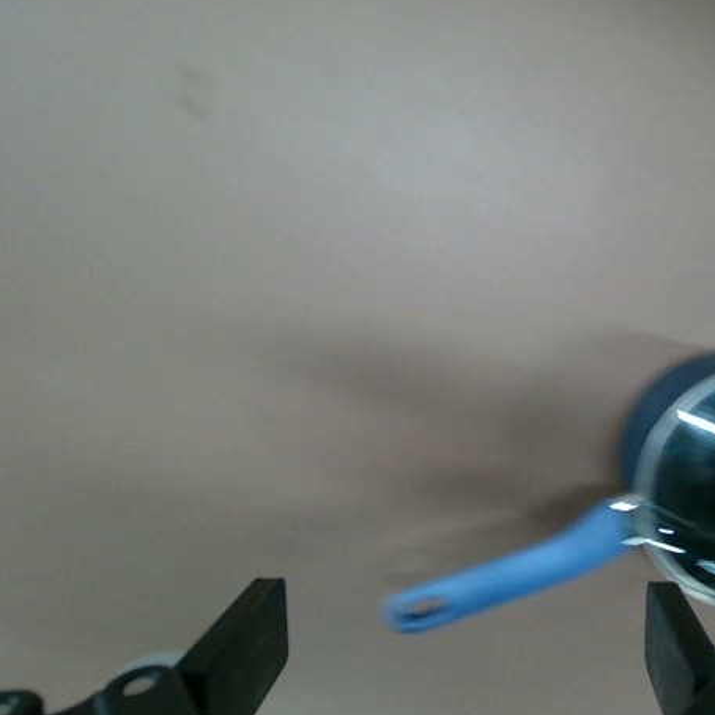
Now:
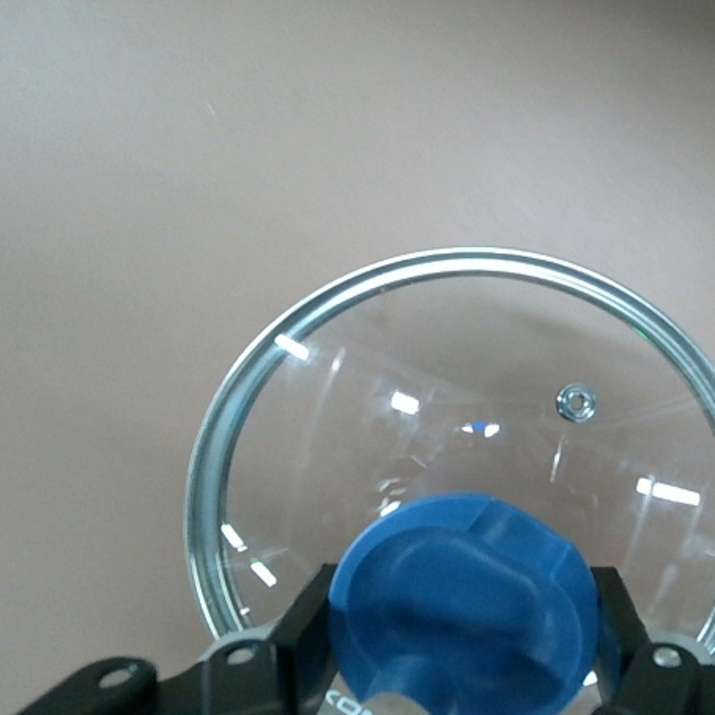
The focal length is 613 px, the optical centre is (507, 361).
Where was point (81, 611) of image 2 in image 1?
out of view
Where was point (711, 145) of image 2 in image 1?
out of view
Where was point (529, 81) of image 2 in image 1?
out of view
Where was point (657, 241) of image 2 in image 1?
[447, 30]
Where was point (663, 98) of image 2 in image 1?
out of view
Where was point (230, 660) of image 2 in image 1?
on the gripper
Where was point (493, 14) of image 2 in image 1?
out of view
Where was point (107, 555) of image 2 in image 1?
out of view
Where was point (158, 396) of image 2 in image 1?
out of view
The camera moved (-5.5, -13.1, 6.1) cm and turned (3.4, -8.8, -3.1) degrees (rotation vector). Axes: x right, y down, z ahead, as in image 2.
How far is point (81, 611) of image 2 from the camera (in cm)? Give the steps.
Same point in image 1: out of view, so can't triangulate
Depth: about 43.1 cm
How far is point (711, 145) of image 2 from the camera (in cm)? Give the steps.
Same point in image 1: out of view, so can't triangulate
Depth: about 36.1 cm
